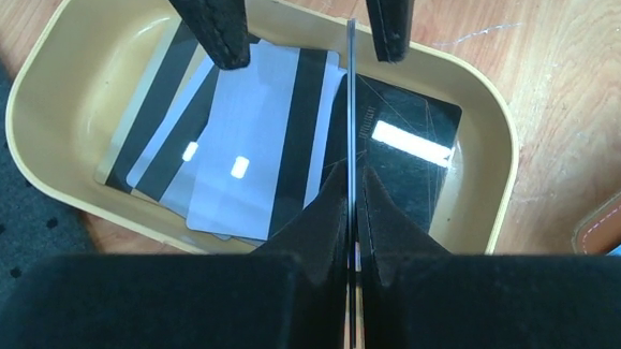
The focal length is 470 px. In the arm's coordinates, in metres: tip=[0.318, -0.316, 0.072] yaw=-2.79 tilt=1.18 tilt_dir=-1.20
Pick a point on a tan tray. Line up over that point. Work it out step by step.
Tan tray: pixel (78, 77)
Spot straight below the gripper: (365, 197)
Error right in the image ≈ -0.130 m
Error up in the image ≈ 0.050 m
Image right, in the arm's axes = (cos(yaw), sin(yaw)) = (cos(-2.79), sin(-2.79)) = (-0.939, -0.344)
Image up, in the arm's axes = (-sin(yaw), cos(yaw)) = (0.344, -0.939)
Move = error right × image right + error up × image up = -0.130 × (-0.939, -0.344) + 0.050 × (0.344, -0.939) = (0.139, -0.002) m
New position = tip + move = (0.318, -0.316) + (0.139, -0.002) = (0.457, -0.318) m
Length of the move = √(0.139² + (-0.002)²) = 0.139 m
Lined up already (within 0.02 m)? 0.139 ≥ 0.02, so no
